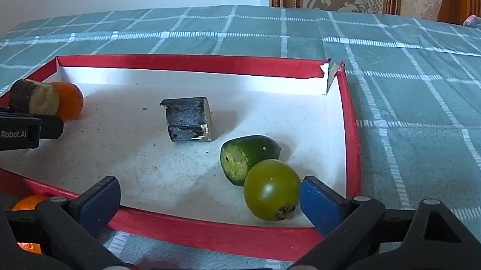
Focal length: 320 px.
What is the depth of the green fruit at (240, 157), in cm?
21.1
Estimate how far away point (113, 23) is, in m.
0.577
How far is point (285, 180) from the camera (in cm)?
16.6
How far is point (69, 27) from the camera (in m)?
0.595
